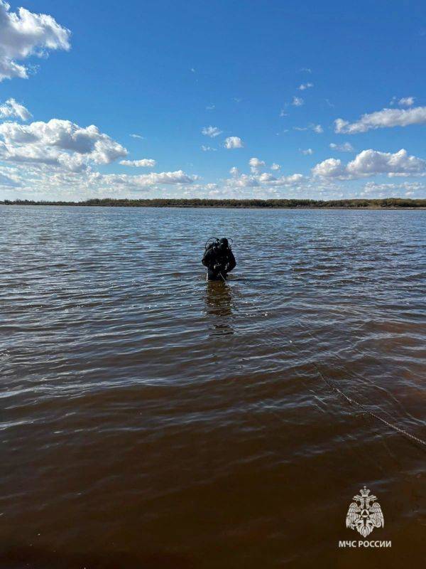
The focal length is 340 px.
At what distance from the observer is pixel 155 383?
523cm

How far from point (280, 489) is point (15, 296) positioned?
9216 millimetres

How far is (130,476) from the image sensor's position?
347cm

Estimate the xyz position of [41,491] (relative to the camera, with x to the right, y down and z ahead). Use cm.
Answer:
(-167, 201, 327)

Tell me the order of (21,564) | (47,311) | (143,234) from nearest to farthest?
(21,564) → (47,311) → (143,234)

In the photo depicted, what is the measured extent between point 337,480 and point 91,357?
444cm

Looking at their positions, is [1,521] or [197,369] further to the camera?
[197,369]

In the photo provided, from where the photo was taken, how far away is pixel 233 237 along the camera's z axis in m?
30.6

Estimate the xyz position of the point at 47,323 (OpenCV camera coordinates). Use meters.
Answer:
(-3.81, 0.89, 7.72)

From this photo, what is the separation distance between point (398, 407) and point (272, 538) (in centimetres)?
283

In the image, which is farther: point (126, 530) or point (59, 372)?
point (59, 372)

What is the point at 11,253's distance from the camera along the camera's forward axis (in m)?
17.3

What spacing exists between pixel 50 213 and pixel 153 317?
80.3 meters

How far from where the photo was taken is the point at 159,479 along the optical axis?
344 centimetres

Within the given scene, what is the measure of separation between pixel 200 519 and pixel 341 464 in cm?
164

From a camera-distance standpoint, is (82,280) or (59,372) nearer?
(59,372)

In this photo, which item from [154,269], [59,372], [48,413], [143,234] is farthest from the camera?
[143,234]

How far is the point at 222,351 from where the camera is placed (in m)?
6.53

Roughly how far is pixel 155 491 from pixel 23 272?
11988mm

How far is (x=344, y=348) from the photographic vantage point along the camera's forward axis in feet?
21.7

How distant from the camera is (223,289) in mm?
11680

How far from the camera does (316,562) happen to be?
2.64 m

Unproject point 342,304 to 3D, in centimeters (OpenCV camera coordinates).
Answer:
(370, 58, 959)
